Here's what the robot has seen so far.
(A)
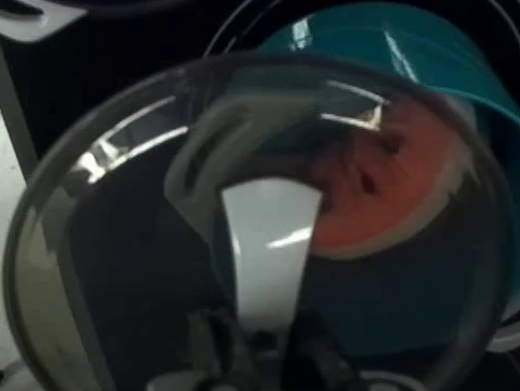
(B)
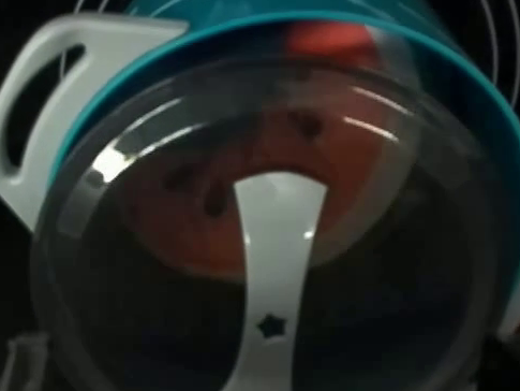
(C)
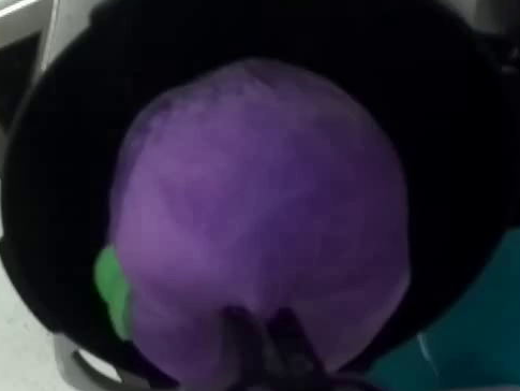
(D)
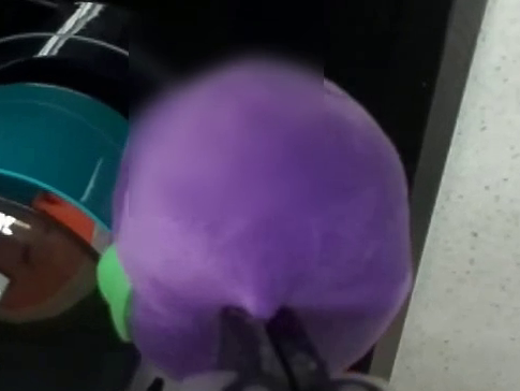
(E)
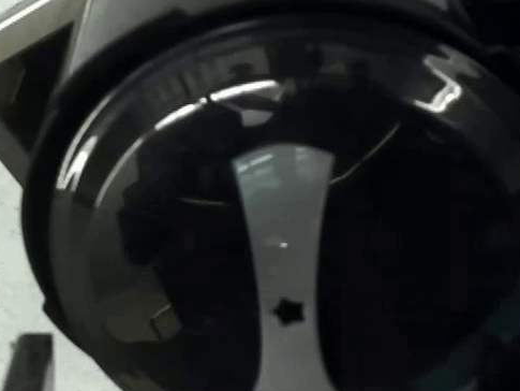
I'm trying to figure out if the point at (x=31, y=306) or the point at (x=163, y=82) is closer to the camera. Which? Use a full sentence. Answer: The point at (x=31, y=306) and the point at (x=163, y=82) differ in depth, and the closer of them is the point at (x=163, y=82).
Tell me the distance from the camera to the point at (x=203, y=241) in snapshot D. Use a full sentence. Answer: Measured from the camera, the point at (x=203, y=241) in snapshot D is 15.9 cm away.
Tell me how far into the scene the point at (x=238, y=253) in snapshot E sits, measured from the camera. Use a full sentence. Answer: The point at (x=238, y=253) in snapshot E lies at roughly 15.3 cm from the camera.
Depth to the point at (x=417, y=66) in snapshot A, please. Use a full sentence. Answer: The point at (x=417, y=66) in snapshot A lies at roughly 25.3 cm from the camera.
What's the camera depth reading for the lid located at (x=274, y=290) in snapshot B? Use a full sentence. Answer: The distance between the lens and the lid located at (x=274, y=290) in snapshot B is 17.3 cm.
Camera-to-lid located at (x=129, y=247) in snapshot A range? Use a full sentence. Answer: Relative to the camera, the lid located at (x=129, y=247) in snapshot A sits at a depth of 16.1 cm.
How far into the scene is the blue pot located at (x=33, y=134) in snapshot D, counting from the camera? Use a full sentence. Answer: The camera sees the blue pot located at (x=33, y=134) in snapshot D at a depth of 25.5 cm.
